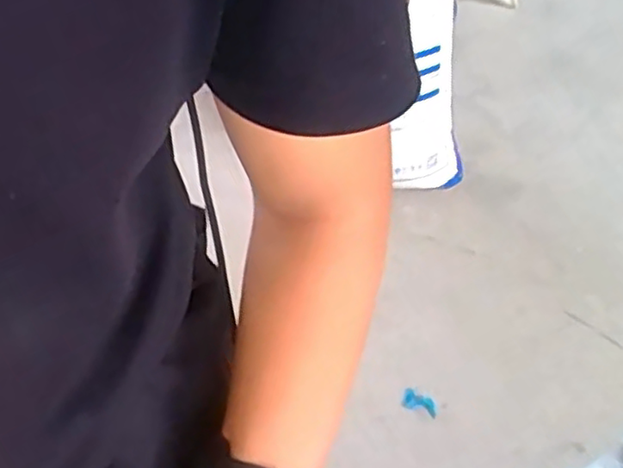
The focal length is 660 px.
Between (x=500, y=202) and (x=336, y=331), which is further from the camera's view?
(x=500, y=202)

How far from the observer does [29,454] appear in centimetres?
26.0

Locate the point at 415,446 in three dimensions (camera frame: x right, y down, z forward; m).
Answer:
(0.202, 0.411, 1.266)

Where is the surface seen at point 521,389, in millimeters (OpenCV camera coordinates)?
(435, 321, 1349)

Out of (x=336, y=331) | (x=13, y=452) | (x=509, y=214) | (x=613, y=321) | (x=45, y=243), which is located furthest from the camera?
(x=509, y=214)

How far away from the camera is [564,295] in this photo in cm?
149.3

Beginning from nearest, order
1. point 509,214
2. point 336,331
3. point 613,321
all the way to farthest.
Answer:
point 336,331 → point 613,321 → point 509,214

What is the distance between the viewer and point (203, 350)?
0.402 metres

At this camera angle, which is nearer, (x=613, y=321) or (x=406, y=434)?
(x=406, y=434)

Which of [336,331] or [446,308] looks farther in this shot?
[446,308]

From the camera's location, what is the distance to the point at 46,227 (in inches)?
8.07

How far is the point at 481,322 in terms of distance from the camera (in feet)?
4.725

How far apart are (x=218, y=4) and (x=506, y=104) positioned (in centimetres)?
170.8

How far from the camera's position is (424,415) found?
130.6 cm

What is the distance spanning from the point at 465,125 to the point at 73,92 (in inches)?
68.54

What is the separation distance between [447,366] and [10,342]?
4.086 ft

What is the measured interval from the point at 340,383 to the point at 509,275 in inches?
48.63

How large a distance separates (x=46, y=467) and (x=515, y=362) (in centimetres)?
125.1

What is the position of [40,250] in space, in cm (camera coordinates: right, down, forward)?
(-8.5, 0.5, 20.9)

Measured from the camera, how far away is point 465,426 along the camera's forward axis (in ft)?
4.232

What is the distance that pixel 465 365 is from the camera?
138.7cm

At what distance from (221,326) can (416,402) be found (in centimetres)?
97.8

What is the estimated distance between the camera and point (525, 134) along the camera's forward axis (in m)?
1.734
